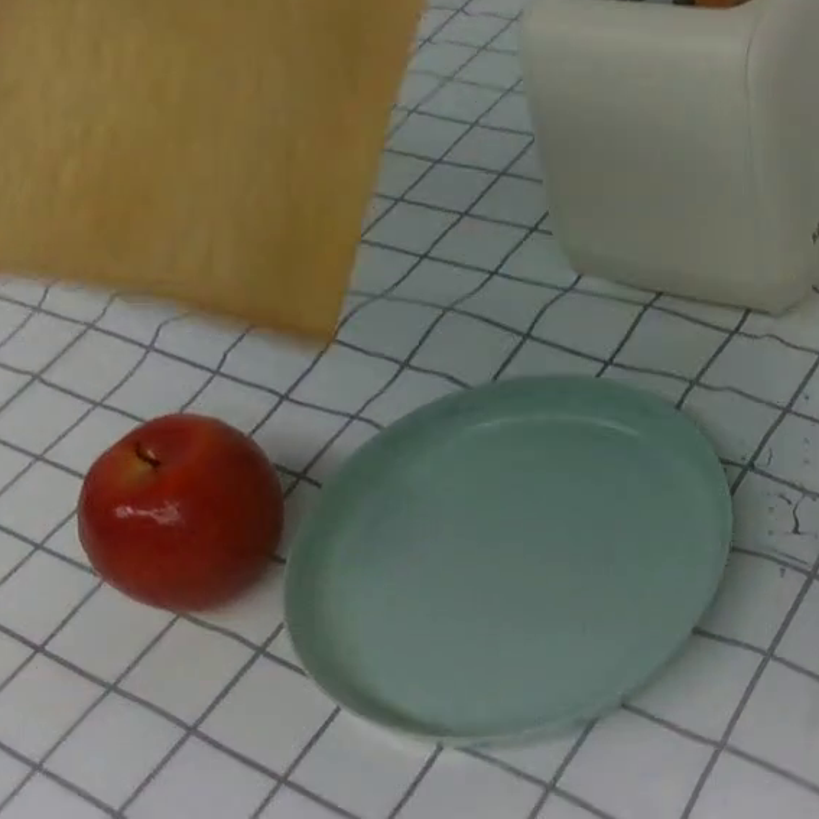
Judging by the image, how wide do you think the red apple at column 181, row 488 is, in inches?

About 3.1 inches across.

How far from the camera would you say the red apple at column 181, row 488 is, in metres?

It's roughly 0.532 metres from the lens.

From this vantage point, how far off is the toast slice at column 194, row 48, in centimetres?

36.6 centimetres from the camera.

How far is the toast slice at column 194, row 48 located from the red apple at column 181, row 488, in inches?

Estimated: 8.9 inches.

